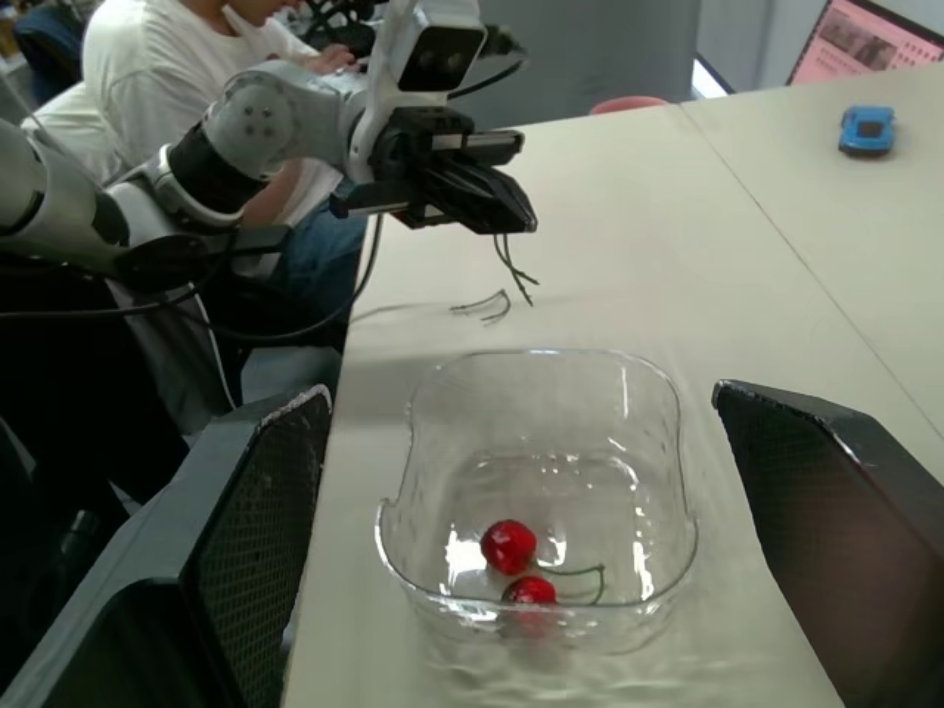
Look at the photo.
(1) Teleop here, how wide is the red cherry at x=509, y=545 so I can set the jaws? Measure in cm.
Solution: around 2.9 centimetres
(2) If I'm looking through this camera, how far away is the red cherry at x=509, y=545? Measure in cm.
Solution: around 31.4 centimetres
